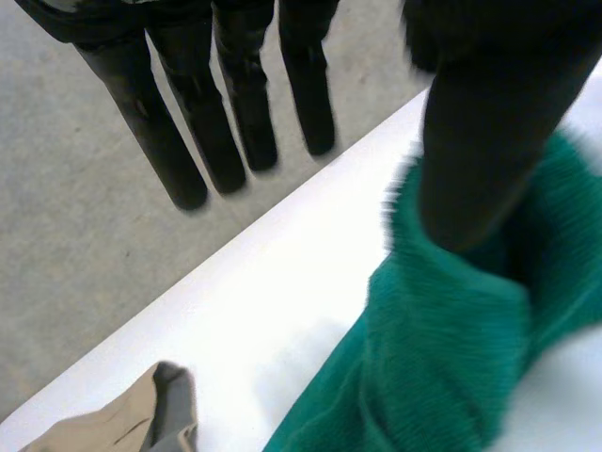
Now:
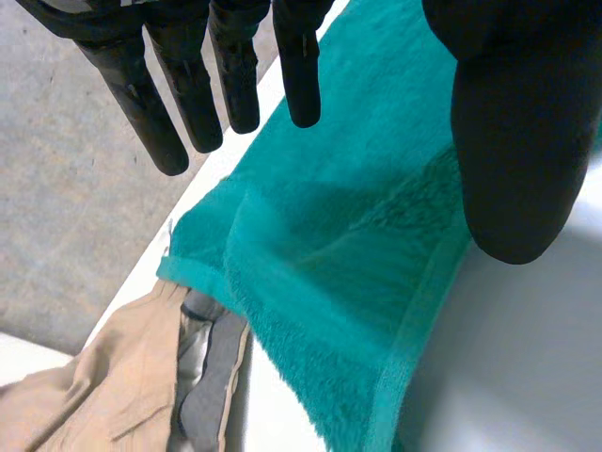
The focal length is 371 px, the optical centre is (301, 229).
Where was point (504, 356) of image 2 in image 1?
out of view
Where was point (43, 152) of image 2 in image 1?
[47, 228]
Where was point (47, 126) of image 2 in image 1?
[60, 208]
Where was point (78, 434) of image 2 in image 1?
out of view
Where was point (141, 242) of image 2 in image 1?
[102, 331]
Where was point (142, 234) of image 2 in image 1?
[107, 323]
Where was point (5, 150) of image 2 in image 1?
[12, 218]
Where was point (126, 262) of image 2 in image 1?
[80, 347]
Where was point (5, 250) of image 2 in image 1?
out of view
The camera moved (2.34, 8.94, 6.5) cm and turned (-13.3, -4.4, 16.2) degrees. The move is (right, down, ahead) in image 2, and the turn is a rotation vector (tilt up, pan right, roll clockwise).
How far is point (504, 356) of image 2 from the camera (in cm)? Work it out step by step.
Same point in image 1: out of view, so can't triangulate
Depth by eye ≈ 12.7 cm
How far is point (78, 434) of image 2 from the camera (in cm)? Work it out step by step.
Same point in image 1: out of view, so can't triangulate
Depth by eye ≈ 24.3 cm
